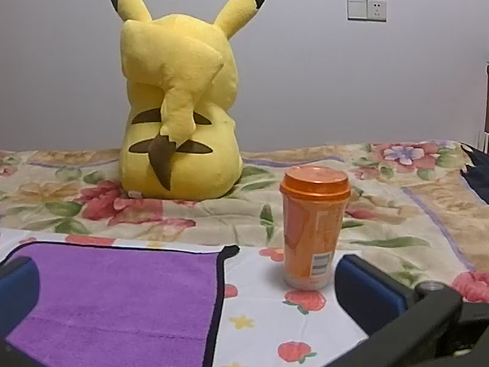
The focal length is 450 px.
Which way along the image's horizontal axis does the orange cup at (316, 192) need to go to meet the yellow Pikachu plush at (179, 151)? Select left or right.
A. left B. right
A
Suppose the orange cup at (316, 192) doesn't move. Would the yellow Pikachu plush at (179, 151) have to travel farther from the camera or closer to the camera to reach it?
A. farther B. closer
B
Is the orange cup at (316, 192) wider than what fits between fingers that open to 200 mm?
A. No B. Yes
A
